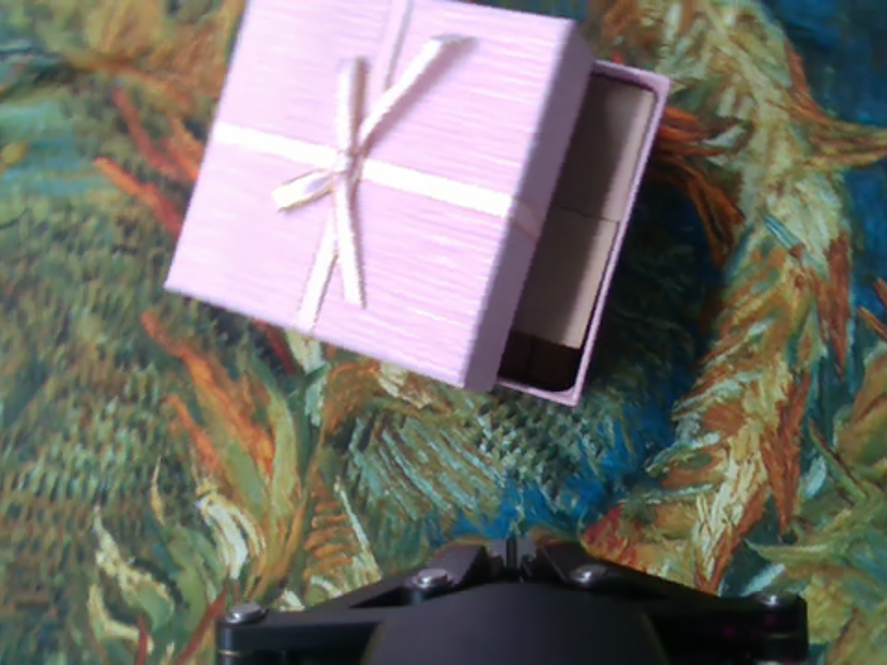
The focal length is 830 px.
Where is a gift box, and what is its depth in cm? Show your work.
Pixel: (370, 218)
Edges: (215, 123), (622, 232)
Size in pixels = sqrt((622 - 215)^2 + (232 - 123)^2) = 421 px
Real size: about 18.7 cm
Distance from the camera = focal length * real size / size in pixels = 830 * 18.7 / 421 = 36.9 cm
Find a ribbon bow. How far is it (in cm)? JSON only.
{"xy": [329, 181], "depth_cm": 35.2}
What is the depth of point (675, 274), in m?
0.42
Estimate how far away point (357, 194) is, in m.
0.35
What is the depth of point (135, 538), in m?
0.44
